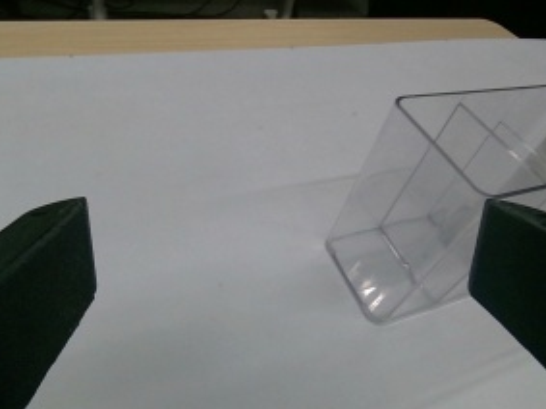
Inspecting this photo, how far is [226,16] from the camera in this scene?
1681mm

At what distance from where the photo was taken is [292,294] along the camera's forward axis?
0.226 meters

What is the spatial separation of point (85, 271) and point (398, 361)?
175 mm

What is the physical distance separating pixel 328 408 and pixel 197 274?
91mm

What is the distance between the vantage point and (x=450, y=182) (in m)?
0.163

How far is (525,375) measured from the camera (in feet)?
0.732

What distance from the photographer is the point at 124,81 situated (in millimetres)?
317

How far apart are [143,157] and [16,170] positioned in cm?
7.4

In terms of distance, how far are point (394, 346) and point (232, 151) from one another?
16.1 cm

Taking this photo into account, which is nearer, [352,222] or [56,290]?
[56,290]

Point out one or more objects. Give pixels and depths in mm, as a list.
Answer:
- box (473, 199): 156 mm

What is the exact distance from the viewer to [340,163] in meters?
0.307

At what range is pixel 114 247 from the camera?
0.220m

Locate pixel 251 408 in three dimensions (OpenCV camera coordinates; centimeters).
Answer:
(-0.9, 9.0, 18.2)

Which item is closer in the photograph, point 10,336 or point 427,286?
point 10,336

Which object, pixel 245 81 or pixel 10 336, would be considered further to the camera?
pixel 245 81

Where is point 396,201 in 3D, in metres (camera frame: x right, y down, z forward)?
(0.056, -0.001, 0.195)

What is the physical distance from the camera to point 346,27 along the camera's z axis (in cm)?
50.8
